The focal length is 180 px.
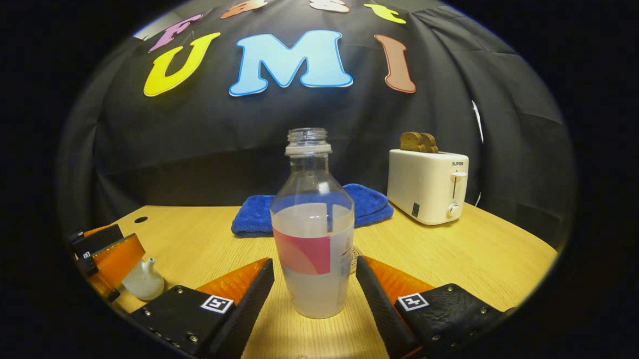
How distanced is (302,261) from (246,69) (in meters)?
0.561

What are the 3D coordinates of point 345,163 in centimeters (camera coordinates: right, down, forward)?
(7.6, -5.4, 50.0)

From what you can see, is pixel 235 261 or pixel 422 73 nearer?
pixel 235 261

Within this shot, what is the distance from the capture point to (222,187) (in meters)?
0.454

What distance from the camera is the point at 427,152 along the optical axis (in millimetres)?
334

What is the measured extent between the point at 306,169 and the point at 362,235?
0.825ft

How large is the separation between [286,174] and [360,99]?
0.341 m

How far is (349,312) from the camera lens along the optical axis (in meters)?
0.127

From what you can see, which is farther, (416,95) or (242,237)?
(416,95)

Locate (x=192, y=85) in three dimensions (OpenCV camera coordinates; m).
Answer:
(-0.394, -0.345, 0.352)

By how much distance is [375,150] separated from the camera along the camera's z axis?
508 millimetres

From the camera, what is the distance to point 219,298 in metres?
0.061

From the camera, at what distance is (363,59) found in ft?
1.438

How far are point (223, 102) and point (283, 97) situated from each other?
0.581 ft

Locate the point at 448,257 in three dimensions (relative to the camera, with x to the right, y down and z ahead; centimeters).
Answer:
(20.8, 13.7, 18.9)

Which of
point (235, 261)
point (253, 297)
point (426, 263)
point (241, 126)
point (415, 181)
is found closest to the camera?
point (253, 297)

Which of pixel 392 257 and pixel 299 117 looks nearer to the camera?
pixel 392 257

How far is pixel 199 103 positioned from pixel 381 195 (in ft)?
1.923

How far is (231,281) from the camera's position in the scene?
87mm

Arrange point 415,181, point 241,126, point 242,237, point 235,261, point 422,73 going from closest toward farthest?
point 235,261 → point 242,237 → point 415,181 → point 241,126 → point 422,73

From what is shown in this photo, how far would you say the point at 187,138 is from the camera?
39.4 cm

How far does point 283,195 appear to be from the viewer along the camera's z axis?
103 mm

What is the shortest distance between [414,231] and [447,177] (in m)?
0.137
